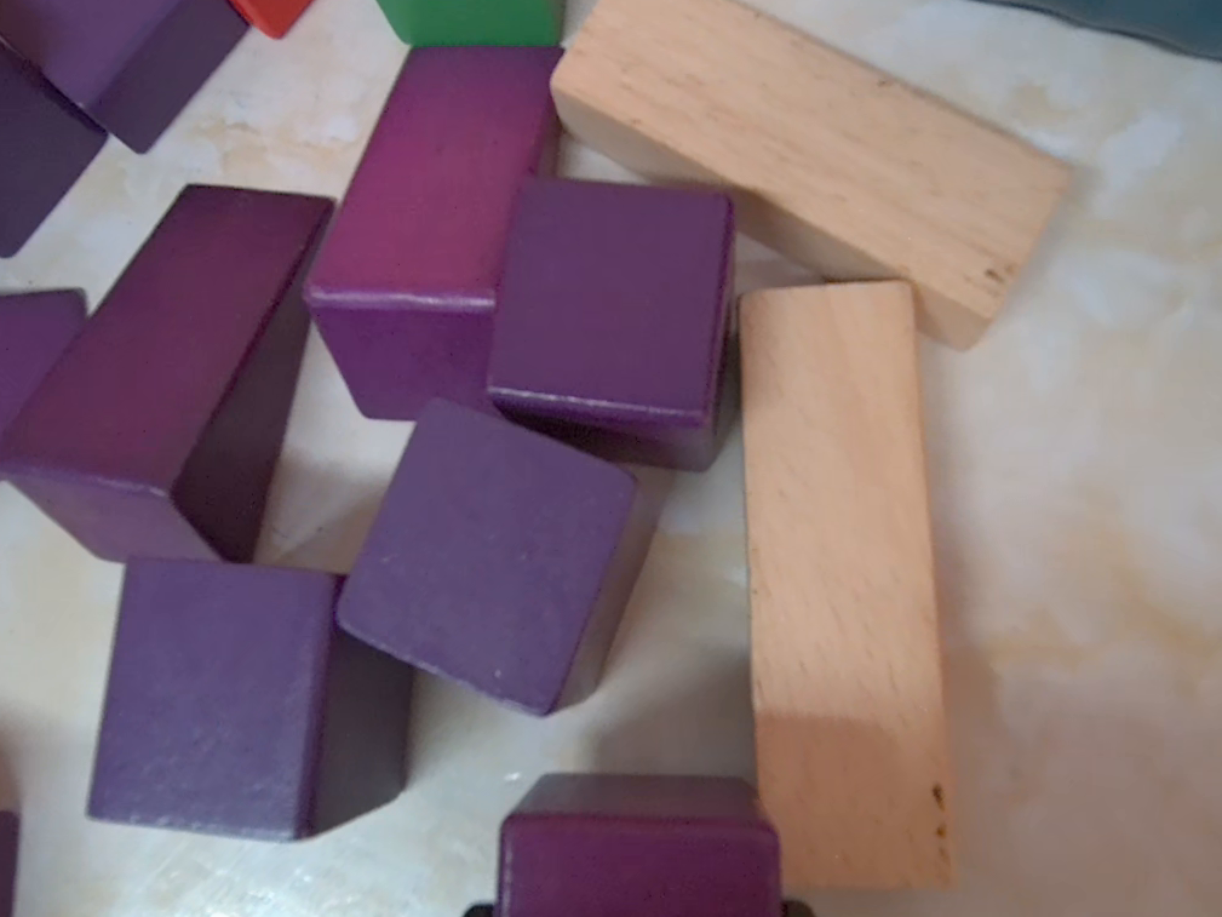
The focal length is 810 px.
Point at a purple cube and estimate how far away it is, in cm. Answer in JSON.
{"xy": [407, 269], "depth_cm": 11.5}
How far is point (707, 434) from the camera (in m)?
0.10
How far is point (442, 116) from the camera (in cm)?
13.3
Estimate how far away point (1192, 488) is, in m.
0.12
